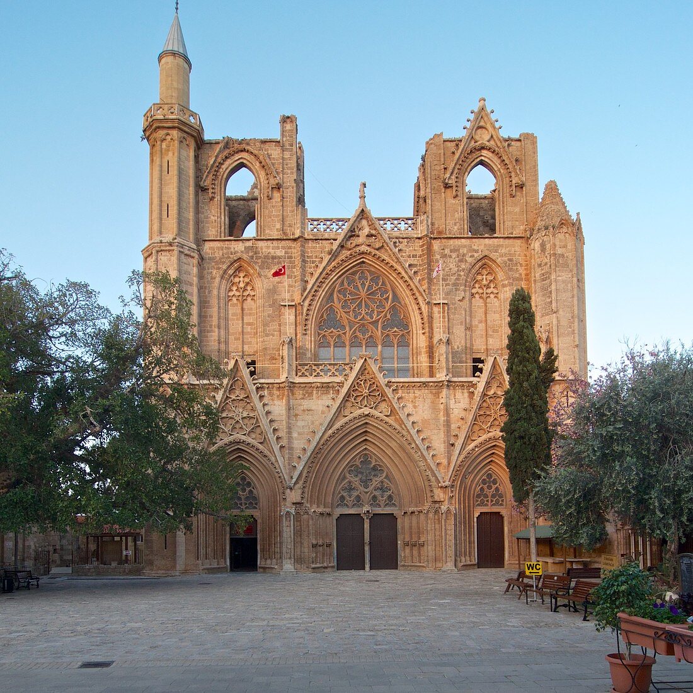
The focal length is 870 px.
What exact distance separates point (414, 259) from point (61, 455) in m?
16.4

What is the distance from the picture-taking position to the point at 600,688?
9750 millimetres

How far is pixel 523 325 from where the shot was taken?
75.6 feet

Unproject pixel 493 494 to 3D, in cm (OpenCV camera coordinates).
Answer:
(519, 521, 3059)

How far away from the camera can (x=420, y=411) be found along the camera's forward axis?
30.6 metres

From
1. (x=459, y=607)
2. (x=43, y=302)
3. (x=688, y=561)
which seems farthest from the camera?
(x=43, y=302)

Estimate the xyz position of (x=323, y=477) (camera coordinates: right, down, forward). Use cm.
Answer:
(-81, 458, 3036)

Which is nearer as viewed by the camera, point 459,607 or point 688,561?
point 688,561

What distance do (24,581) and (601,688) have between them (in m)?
19.6

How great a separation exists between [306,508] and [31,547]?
10.8m

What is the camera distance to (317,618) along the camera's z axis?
16.0 meters

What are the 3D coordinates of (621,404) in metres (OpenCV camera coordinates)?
(5.38, 1.13, 16.95)

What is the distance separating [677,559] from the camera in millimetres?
16922

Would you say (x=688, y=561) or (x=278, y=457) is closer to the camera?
(x=688, y=561)

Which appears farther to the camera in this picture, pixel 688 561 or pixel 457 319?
pixel 457 319

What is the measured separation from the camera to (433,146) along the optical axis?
115 feet

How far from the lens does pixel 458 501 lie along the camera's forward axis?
29.9m

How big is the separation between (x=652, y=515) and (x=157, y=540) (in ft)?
58.3

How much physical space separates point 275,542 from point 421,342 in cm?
932

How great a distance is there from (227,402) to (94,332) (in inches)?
306

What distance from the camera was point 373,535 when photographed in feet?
101

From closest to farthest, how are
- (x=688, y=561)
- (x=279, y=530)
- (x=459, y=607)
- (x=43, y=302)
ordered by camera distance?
(x=688, y=561), (x=459, y=607), (x=43, y=302), (x=279, y=530)

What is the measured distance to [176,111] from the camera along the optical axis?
1289 inches
